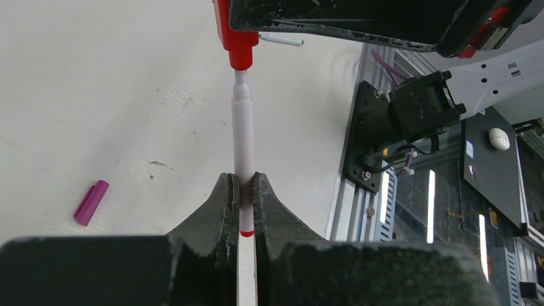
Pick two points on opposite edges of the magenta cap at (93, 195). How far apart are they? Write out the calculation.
Physical size ≈ 4.0 cm
Endpoints: (79, 222), (102, 180)
Size in pixels = √((102 − 79)² + (222 − 180)²) = 48 px
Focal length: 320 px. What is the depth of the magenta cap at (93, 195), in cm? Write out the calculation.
Depth = focal length × physical size / size in pixels = 320 × 4.0 / 48 = 26.7 cm
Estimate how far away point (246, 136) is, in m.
0.130
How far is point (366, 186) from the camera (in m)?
0.481
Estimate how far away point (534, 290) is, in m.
0.624
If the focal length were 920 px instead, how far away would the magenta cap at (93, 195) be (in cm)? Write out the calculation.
Depth = focal length × physical size / size in pixels = 920 × 4.0 / 48 = 76.7 cm
